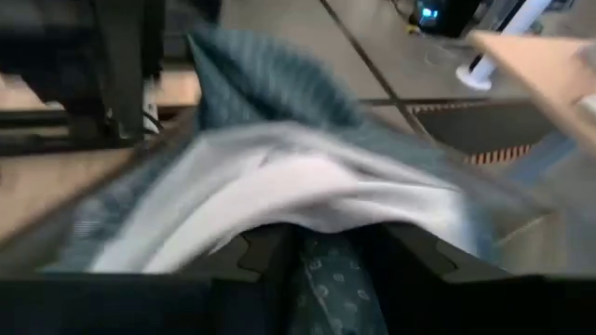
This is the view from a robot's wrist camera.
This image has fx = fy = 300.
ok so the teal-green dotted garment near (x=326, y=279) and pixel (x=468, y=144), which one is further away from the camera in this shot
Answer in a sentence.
Pixel (x=468, y=144) is farther.
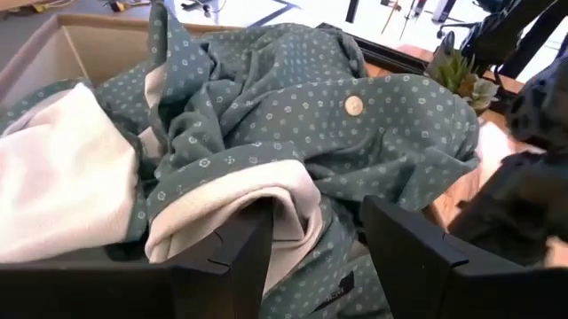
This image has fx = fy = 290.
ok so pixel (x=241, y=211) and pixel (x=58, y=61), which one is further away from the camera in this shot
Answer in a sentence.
Pixel (x=58, y=61) is farther.
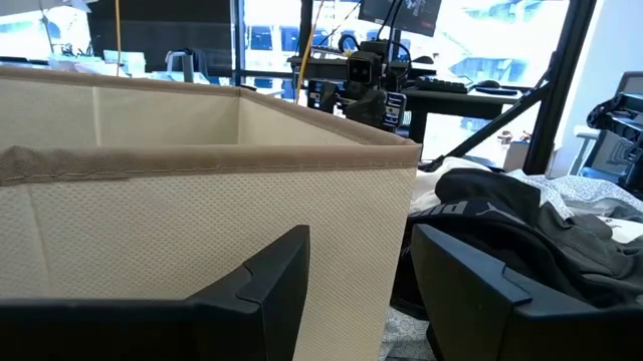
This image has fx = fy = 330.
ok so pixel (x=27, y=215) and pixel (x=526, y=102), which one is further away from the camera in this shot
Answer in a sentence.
Pixel (x=526, y=102) is farther.
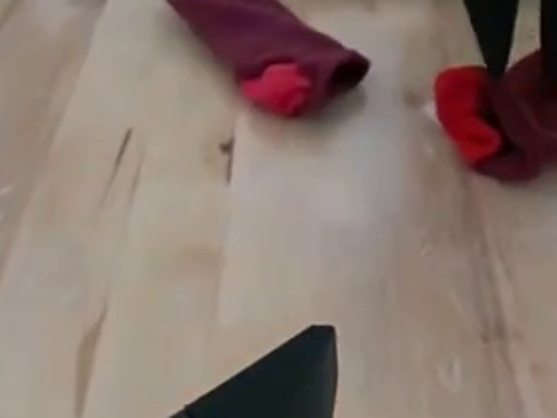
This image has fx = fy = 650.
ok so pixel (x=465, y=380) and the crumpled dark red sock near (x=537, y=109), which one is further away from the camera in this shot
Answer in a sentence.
The crumpled dark red sock near (x=537, y=109) is farther.
